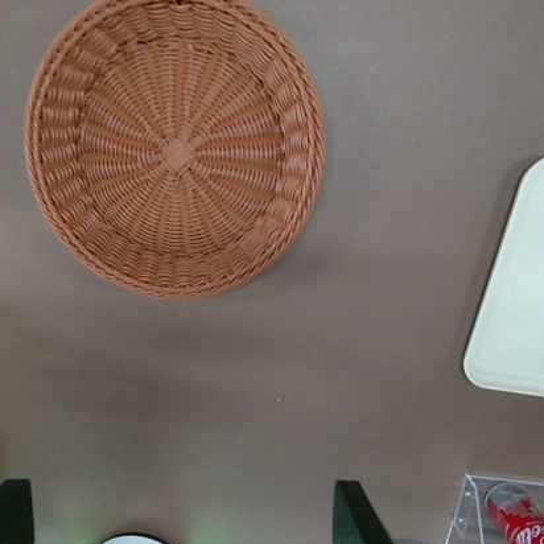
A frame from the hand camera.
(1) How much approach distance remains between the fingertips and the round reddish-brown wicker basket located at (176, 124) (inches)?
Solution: 15.8 inches.
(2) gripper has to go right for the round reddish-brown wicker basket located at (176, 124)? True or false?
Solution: False.
